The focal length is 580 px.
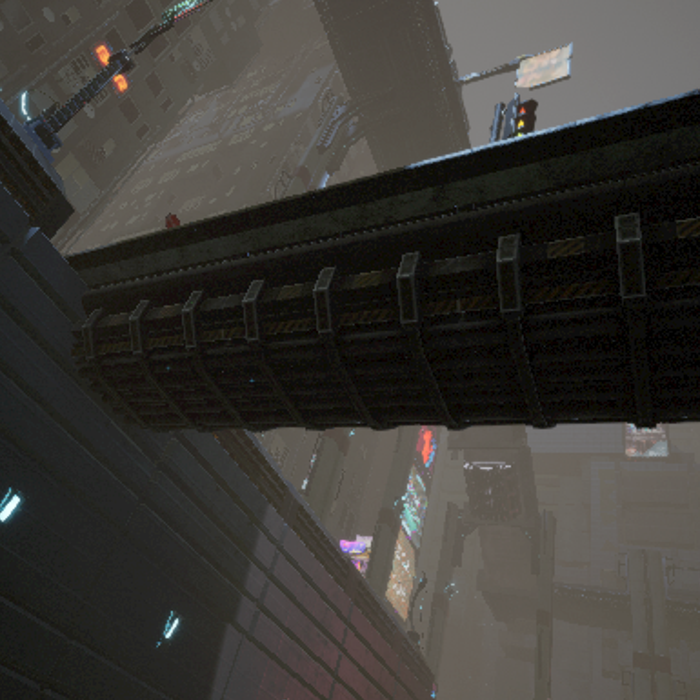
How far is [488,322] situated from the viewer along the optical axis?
320 inches

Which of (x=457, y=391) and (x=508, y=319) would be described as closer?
(x=508, y=319)

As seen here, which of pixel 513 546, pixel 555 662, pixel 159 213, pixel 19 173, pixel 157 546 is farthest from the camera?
pixel 555 662

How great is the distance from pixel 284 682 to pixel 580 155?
17.3 meters

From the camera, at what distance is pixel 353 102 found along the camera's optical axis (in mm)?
34901

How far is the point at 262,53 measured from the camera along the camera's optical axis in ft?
190

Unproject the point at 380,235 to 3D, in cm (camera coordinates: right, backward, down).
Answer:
(43, -909, -174)

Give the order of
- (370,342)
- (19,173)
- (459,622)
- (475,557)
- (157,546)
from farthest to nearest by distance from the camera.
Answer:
(475,557)
(459,622)
(157,546)
(19,173)
(370,342)

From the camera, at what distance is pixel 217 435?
1696cm

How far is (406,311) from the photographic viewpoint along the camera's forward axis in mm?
8381

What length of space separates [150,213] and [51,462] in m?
35.1

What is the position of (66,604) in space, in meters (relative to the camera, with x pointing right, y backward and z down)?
(-5.81, -11.13, 5.23)

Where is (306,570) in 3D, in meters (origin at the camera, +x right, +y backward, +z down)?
(-1.53, -19.54, 7.46)

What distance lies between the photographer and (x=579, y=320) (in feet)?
25.4

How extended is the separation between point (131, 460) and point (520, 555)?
45136 mm

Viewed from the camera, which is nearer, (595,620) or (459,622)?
(595,620)

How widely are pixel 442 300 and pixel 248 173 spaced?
34.8m

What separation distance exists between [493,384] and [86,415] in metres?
8.26

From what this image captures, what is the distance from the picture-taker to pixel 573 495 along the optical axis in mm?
73457

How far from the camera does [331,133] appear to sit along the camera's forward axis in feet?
110

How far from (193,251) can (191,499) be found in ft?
23.3

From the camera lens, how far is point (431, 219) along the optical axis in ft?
29.5

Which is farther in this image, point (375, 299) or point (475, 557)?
point (475, 557)
